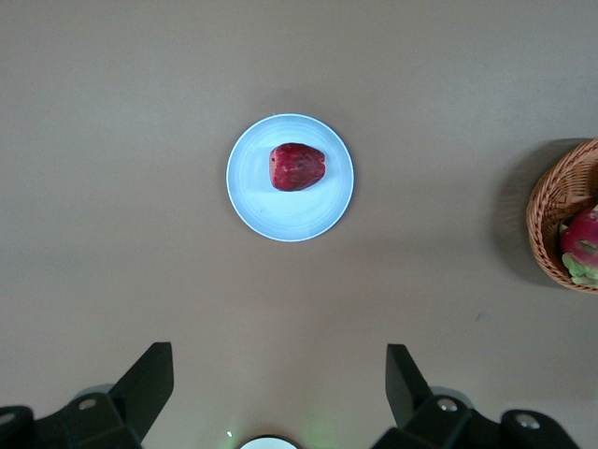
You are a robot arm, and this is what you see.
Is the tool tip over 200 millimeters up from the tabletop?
Yes.
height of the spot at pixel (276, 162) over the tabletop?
77 millimeters.
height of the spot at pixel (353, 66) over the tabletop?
0 millimeters.
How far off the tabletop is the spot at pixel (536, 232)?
65 millimeters.
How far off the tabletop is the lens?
593 millimeters.
